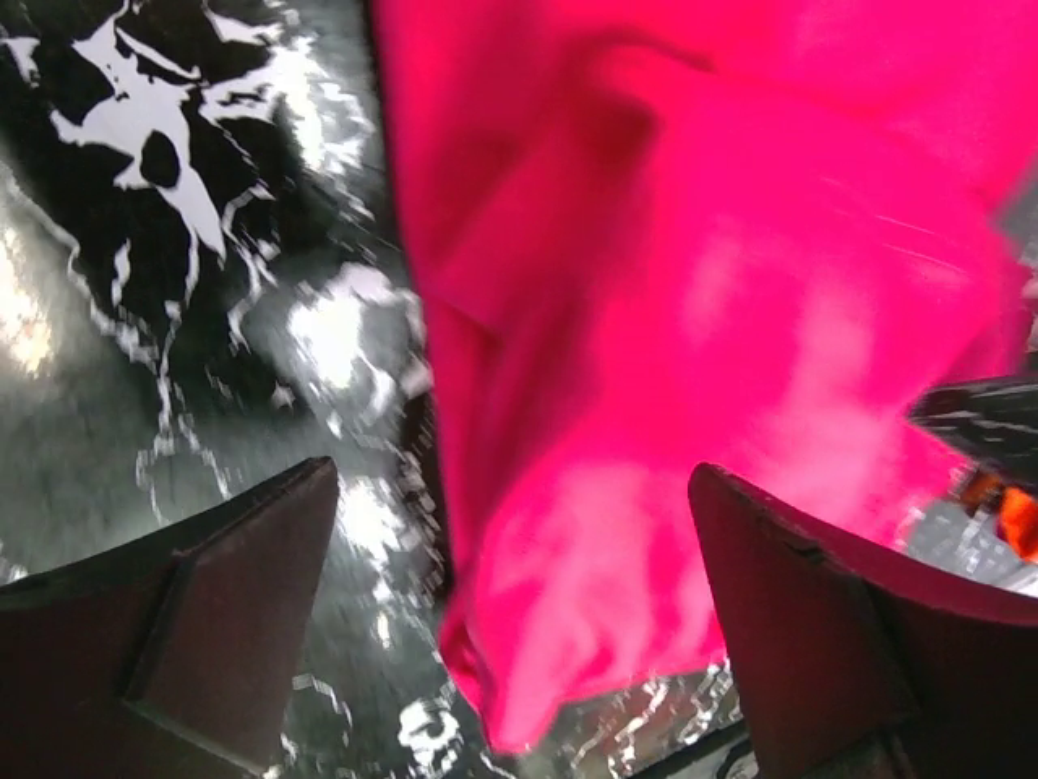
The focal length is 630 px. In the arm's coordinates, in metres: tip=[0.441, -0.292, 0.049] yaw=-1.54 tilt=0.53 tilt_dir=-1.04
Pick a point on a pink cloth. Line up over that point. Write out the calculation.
Pink cloth: at (701, 239)
Where the gripper would land: (513, 477)
Gap right in the image ≈ 0.046 m
Gap up in the image ≈ 0.052 m
Image right, in the arm's axes = (cos(yaw), sin(yaw)) = (cos(-1.54), sin(-1.54)) = (0.031, -1.000)
Image up, in the arm's axes = (-sin(yaw), cos(yaw)) = (1.000, 0.031)
Move = gap right * image right + gap up * image up = 0.046 * (0.031, -1.000) + 0.052 * (1.000, 0.031) = (0.053, -0.044) m
Goal = tip + move = (0.441, -0.292) + (0.053, -0.044) = (0.494, -0.336) m
Length of the move = sqrt(0.053^2 + (-0.044)^2) = 0.069 m
Lined up before the move (within 0.02 m)? 0.069 >= 0.02, so no
